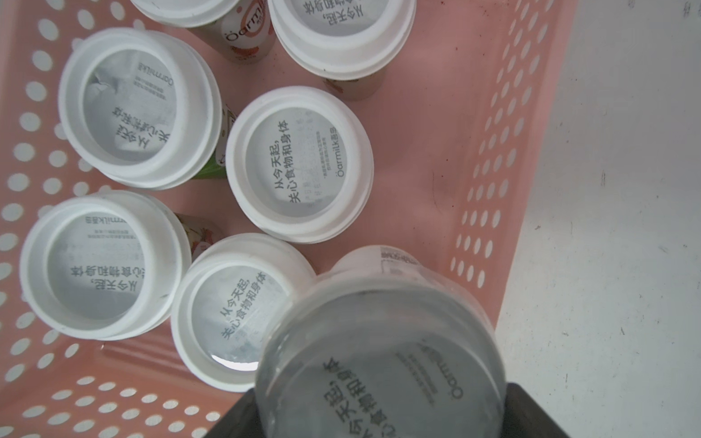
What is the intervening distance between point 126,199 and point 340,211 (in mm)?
109

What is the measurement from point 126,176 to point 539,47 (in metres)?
0.22

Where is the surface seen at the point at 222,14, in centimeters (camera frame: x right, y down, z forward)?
(-6.6, -10.0, 16.2)

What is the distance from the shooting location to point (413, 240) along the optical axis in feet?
0.72

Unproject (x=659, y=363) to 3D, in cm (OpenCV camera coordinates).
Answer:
(23.2, 10.1, 21.4)

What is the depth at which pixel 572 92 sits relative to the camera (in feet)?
0.71

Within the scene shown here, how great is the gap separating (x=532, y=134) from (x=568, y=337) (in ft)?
0.52

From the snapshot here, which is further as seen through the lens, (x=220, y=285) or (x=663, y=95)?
(x=663, y=95)

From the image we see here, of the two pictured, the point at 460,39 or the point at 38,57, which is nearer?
the point at 38,57

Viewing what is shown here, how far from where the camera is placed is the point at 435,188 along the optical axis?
8.59 inches

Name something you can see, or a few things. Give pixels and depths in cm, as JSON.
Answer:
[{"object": "salmon-pink basket", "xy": [28, 138], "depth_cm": 16.7}]

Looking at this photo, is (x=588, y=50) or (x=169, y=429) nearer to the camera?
(x=169, y=429)

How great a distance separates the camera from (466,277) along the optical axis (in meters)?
0.18

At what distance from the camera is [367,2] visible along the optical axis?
149 mm

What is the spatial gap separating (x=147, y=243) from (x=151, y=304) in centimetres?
2.8

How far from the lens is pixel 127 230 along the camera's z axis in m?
0.16

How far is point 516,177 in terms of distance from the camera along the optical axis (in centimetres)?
14.7

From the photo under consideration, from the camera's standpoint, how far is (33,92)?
16.7cm
